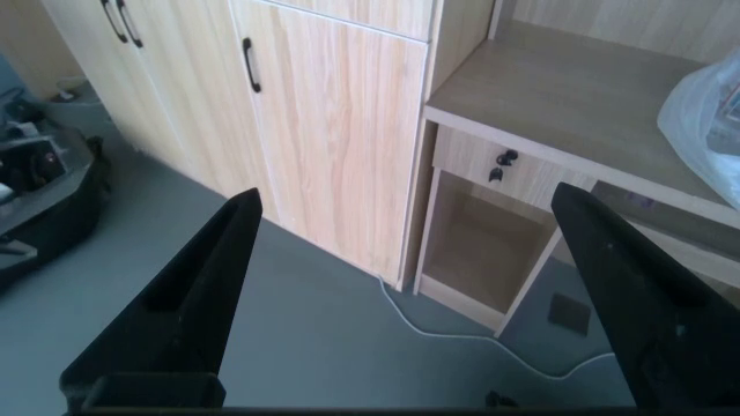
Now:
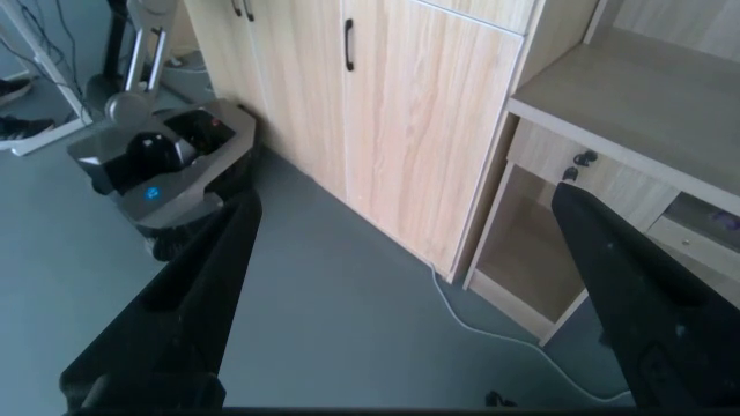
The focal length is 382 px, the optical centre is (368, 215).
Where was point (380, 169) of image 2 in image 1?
[309, 188]
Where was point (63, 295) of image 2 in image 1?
out of view
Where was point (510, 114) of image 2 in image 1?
[428, 122]
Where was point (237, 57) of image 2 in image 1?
[132, 86]
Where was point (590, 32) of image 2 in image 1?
[493, 28]
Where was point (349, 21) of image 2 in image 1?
[247, 40]
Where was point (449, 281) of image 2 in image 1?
[398, 289]
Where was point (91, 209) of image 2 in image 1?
out of view
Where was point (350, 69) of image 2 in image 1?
[258, 91]
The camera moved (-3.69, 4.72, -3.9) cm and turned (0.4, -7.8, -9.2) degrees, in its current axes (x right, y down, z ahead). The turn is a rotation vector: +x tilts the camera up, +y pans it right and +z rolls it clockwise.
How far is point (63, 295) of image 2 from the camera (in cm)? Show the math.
In image 1: out of view, so can't triangulate
Depth by eye ≈ 100.5 cm
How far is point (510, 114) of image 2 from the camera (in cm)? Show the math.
In image 1: (428, 122)
Lens distortion: small
With the camera's turn undone = (428, 122) rotated by (-0.4, 7.8, 9.2) degrees = (497, 137)
Disparity in y = 137 − 114 = 23 px
Pixels from centre = 137 − 215 = -78 px
Depth = (focal length × move down − pixels from centre × move ahead) / disparity = (382 × 4.72 − (-78) × (-3.9)) / 23 = (1803.04 − 304.2) / 23 = 1498.84 / 23 = 65.2 cm
